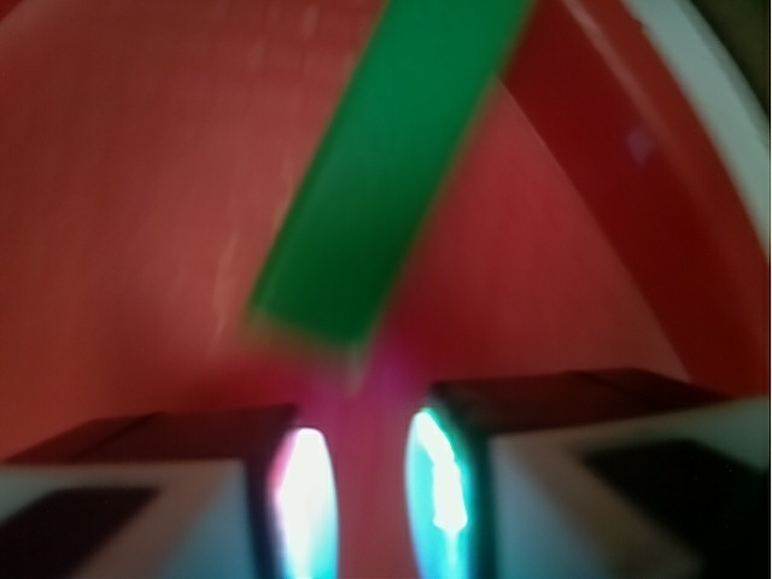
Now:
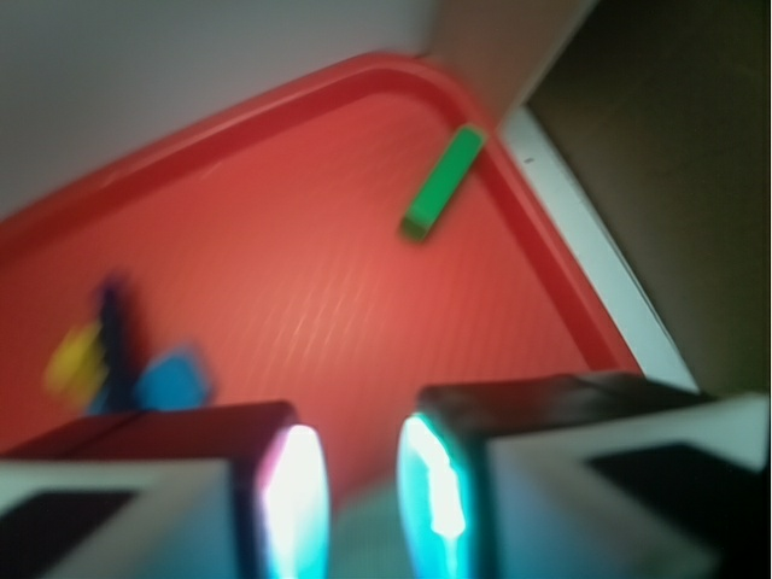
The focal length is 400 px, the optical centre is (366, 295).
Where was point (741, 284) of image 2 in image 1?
out of view
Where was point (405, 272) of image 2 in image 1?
[358, 416]
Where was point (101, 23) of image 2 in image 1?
out of view
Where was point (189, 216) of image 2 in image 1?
out of view
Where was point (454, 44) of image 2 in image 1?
out of view
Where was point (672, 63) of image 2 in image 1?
out of view
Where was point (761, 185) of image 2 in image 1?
out of view
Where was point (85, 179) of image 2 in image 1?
out of view
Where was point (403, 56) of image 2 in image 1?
out of view
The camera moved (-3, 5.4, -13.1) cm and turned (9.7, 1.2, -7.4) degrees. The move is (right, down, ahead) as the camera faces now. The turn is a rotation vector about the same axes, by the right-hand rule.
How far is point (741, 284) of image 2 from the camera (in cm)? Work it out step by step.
Match in image 1: out of view, so can't triangulate
Depth by eye ≈ 17.8 cm
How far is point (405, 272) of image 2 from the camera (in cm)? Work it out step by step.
Match in image 1: (358, 416)
Lens distortion: small
With the camera's turn undone = (358, 416) rotated by (-9.7, -1.2, 7.4) degrees = (328, 492)
Shift in y = 492 − 272 = 220 px
Pixels from centre = 492 − 295 = 197 px
Depth = (focal length × move down − pixels from centre × move ahead) ÷ shift = (400 × 5.4 − 197 × (-13.1)) ÷ 220 = (2160 − (-2580.7)) ÷ 220 = 4740.7 ÷ 220 = 21.5 cm
